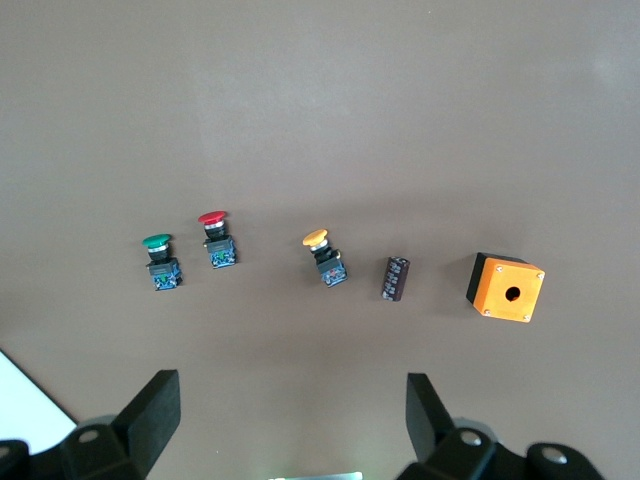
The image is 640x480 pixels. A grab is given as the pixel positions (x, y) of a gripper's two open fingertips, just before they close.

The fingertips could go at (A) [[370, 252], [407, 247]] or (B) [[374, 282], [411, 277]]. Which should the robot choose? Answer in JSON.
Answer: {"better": "B", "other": "misses"}

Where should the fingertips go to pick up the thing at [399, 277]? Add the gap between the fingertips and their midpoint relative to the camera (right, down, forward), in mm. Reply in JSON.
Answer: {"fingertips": [[379, 273], [409, 278]], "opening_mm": 47, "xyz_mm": [109, 52, 588]}

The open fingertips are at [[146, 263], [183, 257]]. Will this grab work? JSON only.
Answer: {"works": true}

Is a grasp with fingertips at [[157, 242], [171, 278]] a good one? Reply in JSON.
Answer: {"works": false, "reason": "too_narrow"}

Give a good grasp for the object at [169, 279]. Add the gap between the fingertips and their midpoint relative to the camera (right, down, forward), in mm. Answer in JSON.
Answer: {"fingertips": [[142, 263], [186, 257]], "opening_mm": 69, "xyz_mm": [-237, 28, 581]}

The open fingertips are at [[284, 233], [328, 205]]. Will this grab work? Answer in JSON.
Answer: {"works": false, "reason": "misses"}

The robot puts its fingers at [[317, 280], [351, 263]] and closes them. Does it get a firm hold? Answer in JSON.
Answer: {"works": true}

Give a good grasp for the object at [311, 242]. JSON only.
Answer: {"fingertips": [[310, 264], [344, 246]]}

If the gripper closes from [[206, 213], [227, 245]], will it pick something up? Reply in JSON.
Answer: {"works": false, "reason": "finger_hits_object"}

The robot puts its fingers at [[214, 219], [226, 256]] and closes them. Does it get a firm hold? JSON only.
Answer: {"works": false, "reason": "too_narrow"}

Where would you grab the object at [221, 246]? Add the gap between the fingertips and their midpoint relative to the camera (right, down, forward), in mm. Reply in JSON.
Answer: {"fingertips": [[201, 242], [239, 233]], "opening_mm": 59, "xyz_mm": [-151, -5, 572]}

